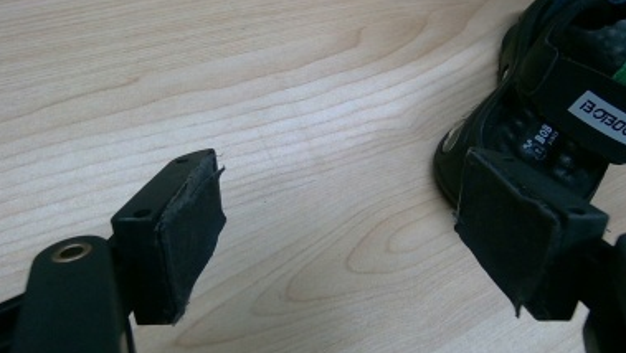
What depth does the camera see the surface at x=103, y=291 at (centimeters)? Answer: 6.1 cm.
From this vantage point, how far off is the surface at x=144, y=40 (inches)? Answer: 7.7 in.
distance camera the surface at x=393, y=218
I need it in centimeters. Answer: 17.3 cm.
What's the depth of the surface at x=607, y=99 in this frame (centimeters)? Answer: 11.8 cm.
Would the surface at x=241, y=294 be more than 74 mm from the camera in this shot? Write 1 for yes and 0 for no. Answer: 1
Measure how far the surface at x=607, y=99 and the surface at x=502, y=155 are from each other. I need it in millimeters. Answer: 54 mm.
